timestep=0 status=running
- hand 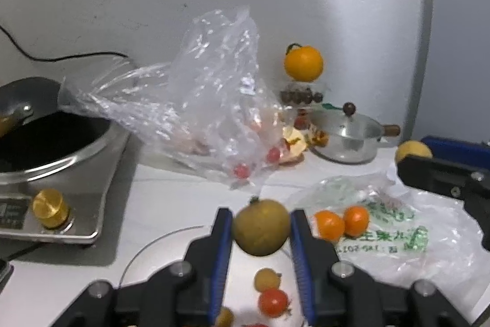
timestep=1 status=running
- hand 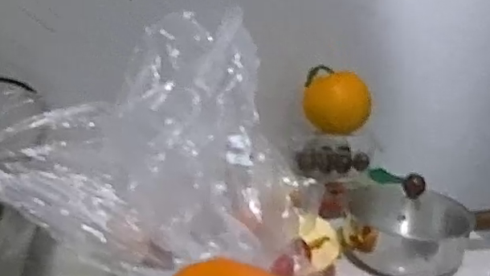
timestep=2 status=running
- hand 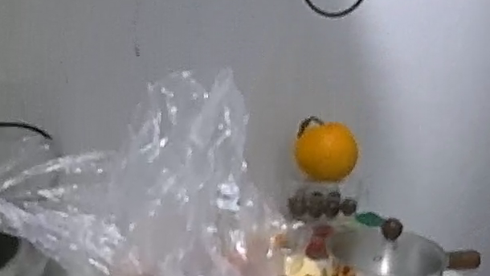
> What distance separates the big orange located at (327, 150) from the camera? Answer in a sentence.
The camera is 70.7 cm from the big orange located at (327, 150).
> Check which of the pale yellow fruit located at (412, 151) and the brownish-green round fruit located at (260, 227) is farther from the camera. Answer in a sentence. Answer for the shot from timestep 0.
I'd go with the pale yellow fruit.
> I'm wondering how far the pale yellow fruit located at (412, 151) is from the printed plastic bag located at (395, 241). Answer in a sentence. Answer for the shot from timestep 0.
My estimate is 23.9 cm.
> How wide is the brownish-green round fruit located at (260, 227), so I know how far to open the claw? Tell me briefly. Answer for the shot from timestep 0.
Maybe 2.5 cm.
